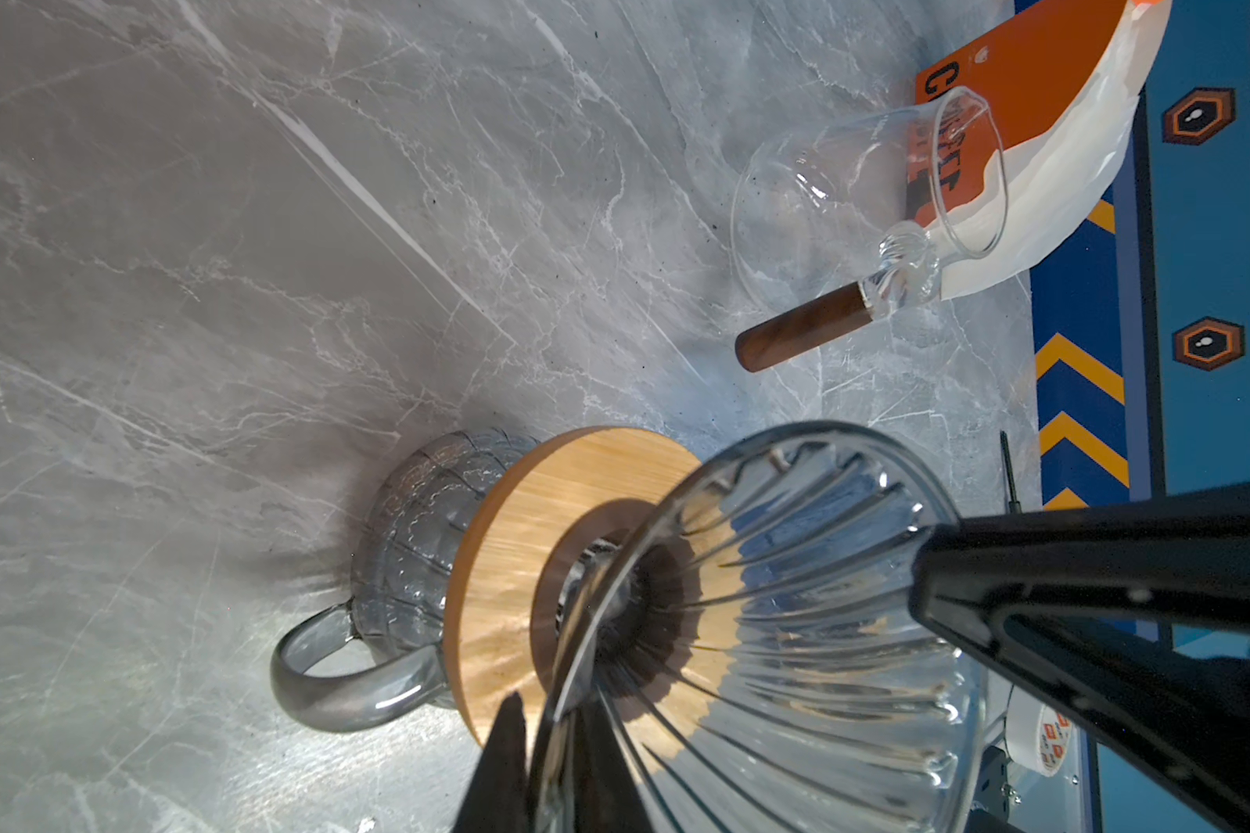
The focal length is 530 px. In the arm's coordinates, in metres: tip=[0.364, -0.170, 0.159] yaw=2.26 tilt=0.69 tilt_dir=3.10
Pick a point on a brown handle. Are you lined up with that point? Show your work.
Brown handle: at (833, 314)
Going straight down, the gripper lands at: (467, 650)
Error right in the image: about 0.197 m
Error up in the image: about 0.105 m
Image right, in the arm's axes = (cos(yaw), sin(yaw)) = (cos(2.26), sin(2.26)) = (-0.636, 0.772)
Image up, in the arm's axes = (-sin(yaw), cos(yaw)) = (-0.772, -0.636)
Move = error right * image right + error up * image up = 0.197 * (-0.636, 0.772) + 0.105 * (-0.772, -0.636) = (-0.206, 0.085) m
Goal = tip + move = (0.364, -0.170) + (-0.206, 0.085) = (0.158, -0.085) m
Length of the move = sqrt((-0.206)^2 + 0.085^2) = 0.223 m
Lined up (within 0.02 m)? 0.223 >= 0.02, so no
